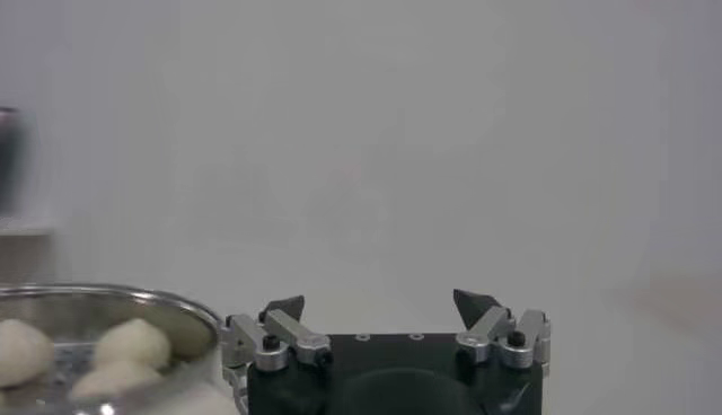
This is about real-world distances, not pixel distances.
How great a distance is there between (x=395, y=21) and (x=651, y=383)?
60.5cm

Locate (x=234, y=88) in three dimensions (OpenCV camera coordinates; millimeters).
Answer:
(-254, -247, 724)

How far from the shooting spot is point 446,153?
533 millimetres

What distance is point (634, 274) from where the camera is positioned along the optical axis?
1.460ft

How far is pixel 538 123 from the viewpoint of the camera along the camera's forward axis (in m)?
0.490

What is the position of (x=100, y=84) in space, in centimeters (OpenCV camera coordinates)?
(-61.1, -30.3, 85.4)

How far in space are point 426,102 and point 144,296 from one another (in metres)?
0.474

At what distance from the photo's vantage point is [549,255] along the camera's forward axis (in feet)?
1.564

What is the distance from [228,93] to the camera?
728 mm

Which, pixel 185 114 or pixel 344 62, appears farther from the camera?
pixel 185 114

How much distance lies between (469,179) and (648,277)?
242 millimetres

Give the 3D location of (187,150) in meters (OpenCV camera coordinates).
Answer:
(-0.357, -0.130, 0.750)

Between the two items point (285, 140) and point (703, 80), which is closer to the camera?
point (703, 80)

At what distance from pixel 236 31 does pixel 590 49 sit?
627 millimetres

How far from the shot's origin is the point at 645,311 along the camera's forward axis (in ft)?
1.441

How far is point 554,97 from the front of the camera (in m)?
0.484

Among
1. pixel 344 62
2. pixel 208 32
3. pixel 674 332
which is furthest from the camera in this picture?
pixel 208 32

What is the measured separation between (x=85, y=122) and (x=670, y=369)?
45.63 inches

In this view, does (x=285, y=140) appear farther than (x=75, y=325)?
Yes

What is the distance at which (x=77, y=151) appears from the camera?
84.8 centimetres

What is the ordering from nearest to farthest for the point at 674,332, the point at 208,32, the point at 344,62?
the point at 674,332 → the point at 344,62 → the point at 208,32

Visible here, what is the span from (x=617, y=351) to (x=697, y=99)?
0.313 meters

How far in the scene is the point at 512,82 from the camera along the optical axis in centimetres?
50.5
